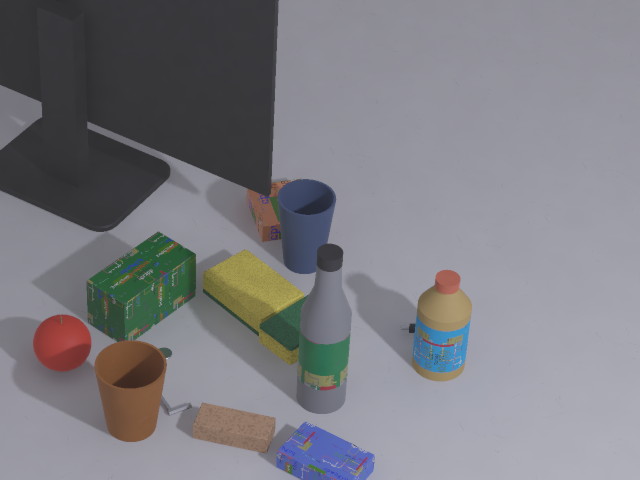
what is distance of the box near (323, 456) to the camera
1: 4.87 meters
2: 2.42 meters
Answer: 2: 2.42 meters
Distance between the spot at (621, 291) and the box near (323, 456) please
1: 0.51 meters
2: 0.17 meters
3: 0.30 meters
Answer: 1: 0.51 meters
The spot at (463, 335) is it farther from camera than the spot at (597, 13)?
1: No
2: Yes
Answer: 1: No
What's the 3D distance the bottle near (324, 337) to the cup near (304, 222)?
1: 0.09 meters
2: 0.25 meters
3: 0.15 meters
Answer: 2: 0.25 meters
